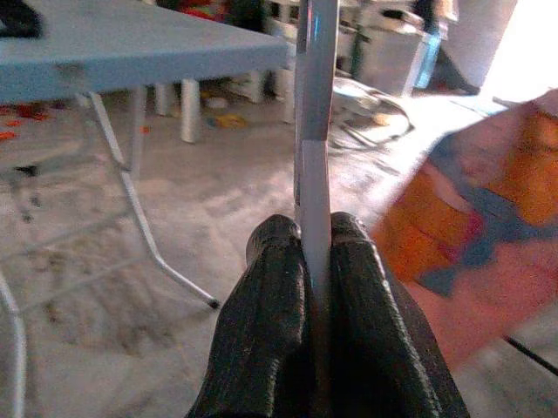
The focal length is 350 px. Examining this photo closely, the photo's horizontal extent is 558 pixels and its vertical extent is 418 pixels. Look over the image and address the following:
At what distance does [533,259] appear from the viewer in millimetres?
499

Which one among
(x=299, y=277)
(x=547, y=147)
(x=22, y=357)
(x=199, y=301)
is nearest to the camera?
(x=299, y=277)

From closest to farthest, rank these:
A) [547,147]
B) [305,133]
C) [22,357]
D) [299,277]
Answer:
[299,277] → [305,133] → [547,147] → [22,357]

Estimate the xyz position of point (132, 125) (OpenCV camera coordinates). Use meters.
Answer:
(-0.327, -0.178, 0.789)

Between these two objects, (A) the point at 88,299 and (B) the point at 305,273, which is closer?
(B) the point at 305,273

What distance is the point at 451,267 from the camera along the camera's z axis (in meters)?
0.512

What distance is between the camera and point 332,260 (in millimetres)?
74

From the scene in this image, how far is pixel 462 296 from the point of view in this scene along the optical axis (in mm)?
539

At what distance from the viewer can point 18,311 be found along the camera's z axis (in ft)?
2.631

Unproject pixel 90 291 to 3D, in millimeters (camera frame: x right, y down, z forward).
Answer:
(-547, 252, 1020)

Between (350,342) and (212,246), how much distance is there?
3.877 ft

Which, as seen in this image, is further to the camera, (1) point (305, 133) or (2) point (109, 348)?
(2) point (109, 348)

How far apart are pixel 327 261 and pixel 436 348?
25 millimetres

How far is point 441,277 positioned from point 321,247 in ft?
1.682

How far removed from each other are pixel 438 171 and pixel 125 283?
942mm

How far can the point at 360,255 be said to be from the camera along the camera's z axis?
2.79 inches

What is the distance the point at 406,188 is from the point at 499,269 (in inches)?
7.85

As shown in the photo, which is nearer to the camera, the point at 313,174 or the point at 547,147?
the point at 313,174

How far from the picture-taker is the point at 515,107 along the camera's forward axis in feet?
1.319

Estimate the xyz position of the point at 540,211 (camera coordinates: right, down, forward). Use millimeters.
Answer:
(343, 8, 459)

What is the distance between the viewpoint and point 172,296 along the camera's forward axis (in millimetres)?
1027

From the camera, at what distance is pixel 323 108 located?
8.9 cm

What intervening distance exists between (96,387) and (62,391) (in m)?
0.074
